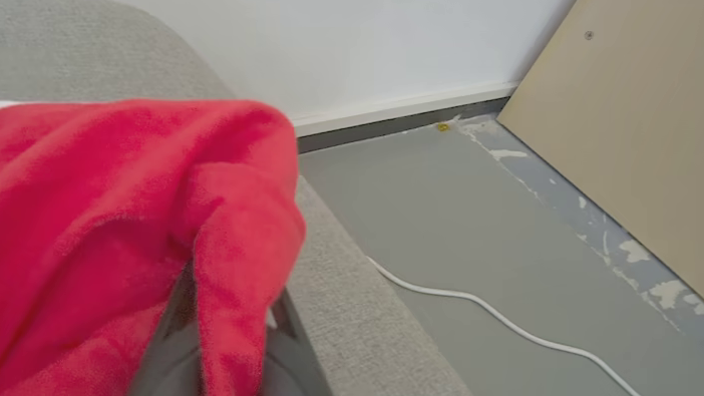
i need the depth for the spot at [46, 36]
27.8 cm
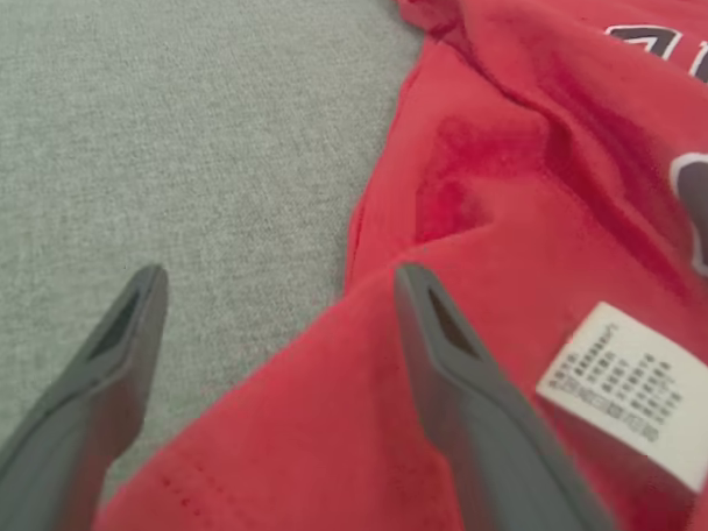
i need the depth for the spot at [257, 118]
18.0 cm
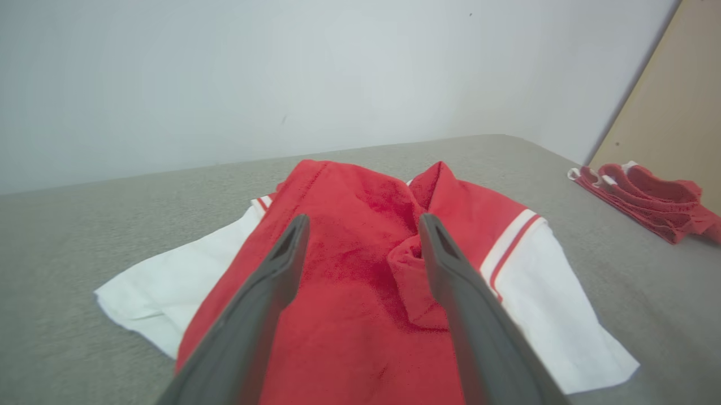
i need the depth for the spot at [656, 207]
31.6 cm
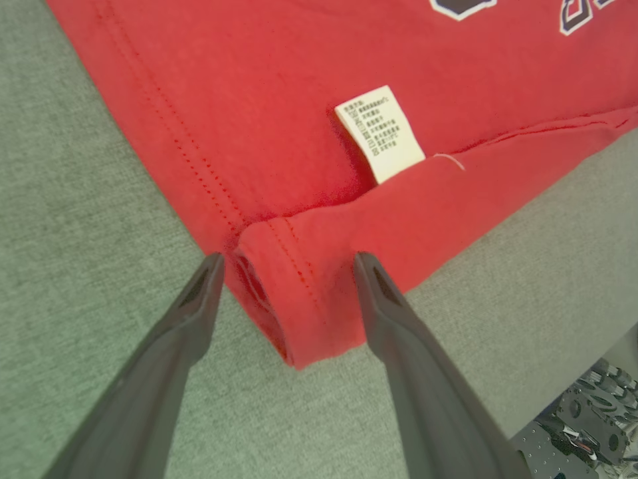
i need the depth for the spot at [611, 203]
22.8 cm
